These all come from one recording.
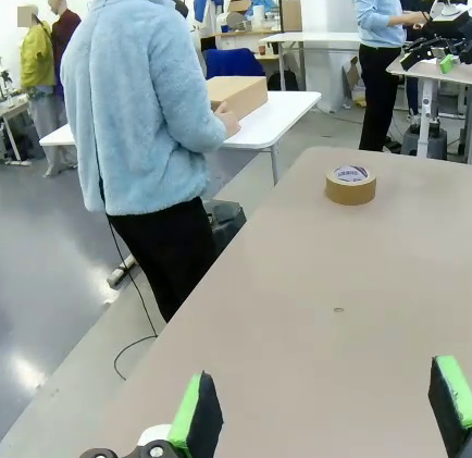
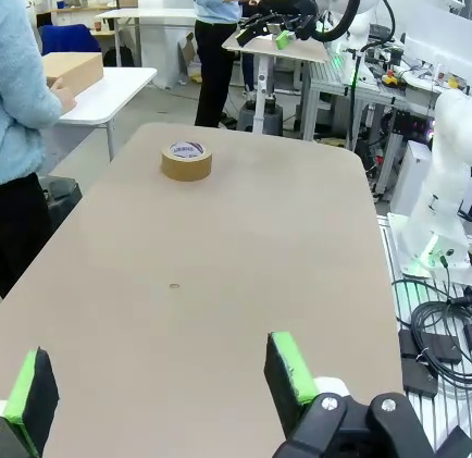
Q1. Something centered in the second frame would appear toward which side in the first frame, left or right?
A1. right

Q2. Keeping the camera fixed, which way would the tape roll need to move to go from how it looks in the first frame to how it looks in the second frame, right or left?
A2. left

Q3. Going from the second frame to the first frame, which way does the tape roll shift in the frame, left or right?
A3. right

